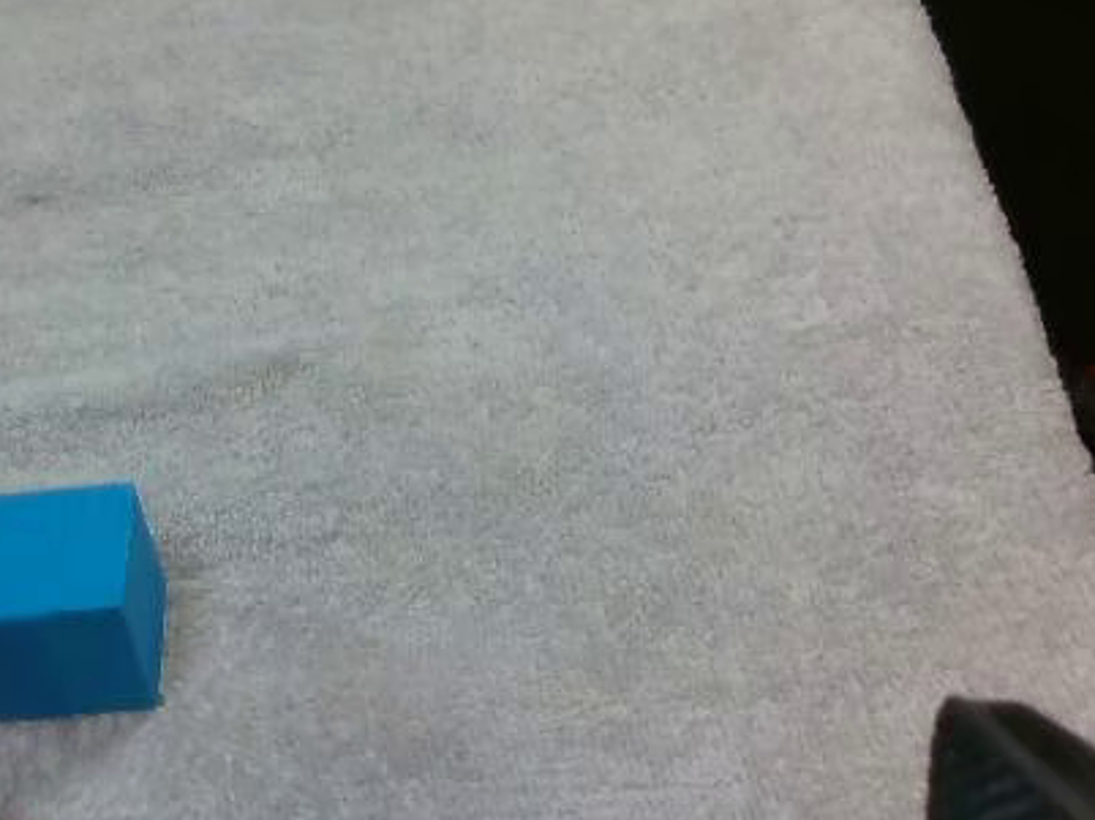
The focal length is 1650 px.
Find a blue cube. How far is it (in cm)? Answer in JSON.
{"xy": [55, 597], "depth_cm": 37.1}
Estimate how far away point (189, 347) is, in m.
0.48
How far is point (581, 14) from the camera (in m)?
0.57
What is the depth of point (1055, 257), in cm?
121.2
